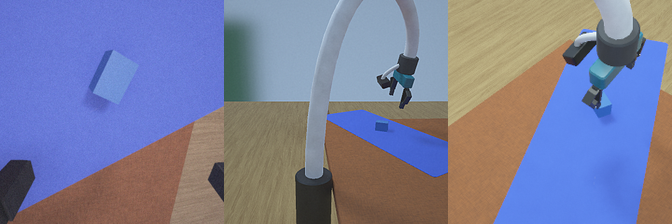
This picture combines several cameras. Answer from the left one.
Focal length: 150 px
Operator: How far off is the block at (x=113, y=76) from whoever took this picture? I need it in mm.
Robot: About 158 millimeters.
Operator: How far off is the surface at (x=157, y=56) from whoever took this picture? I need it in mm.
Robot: About 201 millimeters.
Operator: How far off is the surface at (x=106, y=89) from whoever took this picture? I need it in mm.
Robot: About 161 millimeters.
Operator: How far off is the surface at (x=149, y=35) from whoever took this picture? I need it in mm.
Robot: About 189 millimeters.
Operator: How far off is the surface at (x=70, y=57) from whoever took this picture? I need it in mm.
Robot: About 173 millimeters.
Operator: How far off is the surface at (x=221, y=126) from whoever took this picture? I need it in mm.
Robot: About 1618 millimeters.
